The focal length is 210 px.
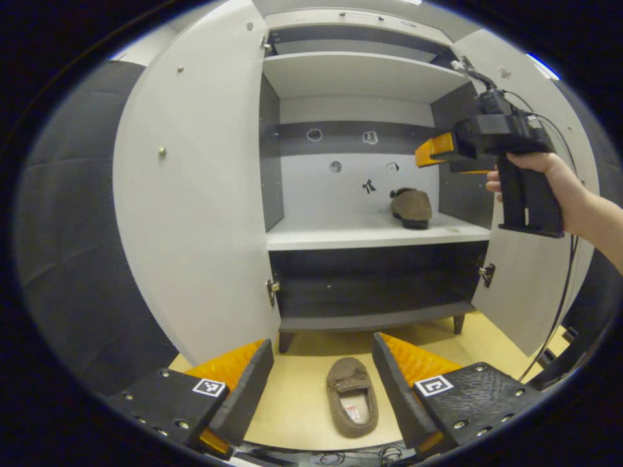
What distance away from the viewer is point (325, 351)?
1.462 feet

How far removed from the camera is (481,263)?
1.108 ft

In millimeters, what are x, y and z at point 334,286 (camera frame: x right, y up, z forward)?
(62, -163, 541)

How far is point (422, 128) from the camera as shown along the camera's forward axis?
0.443m

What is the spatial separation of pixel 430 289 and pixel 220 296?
1.641ft

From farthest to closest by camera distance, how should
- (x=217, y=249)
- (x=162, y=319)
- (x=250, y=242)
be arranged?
1. (x=250, y=242)
2. (x=217, y=249)
3. (x=162, y=319)

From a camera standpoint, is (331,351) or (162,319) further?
(331,351)

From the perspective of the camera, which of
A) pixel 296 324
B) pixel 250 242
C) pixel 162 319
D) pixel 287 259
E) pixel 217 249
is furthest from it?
pixel 287 259

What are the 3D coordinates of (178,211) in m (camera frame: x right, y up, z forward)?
(-0.104, 0.020, 0.137)

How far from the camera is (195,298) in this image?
15.2 cm

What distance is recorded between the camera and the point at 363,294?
0.492 m

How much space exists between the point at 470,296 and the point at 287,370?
486mm

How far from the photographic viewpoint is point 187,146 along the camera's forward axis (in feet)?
0.451

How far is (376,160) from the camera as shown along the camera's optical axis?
0.485 m

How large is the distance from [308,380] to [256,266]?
0.331 m

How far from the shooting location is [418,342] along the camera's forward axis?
418 mm

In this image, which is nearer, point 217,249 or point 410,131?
point 217,249

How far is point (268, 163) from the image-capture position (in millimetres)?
382

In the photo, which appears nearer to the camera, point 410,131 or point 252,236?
point 252,236

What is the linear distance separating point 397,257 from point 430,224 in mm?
199

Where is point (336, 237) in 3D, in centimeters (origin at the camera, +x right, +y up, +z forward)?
(4.2, -0.8, 34.2)

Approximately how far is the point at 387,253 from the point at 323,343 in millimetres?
336

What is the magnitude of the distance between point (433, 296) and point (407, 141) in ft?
1.526
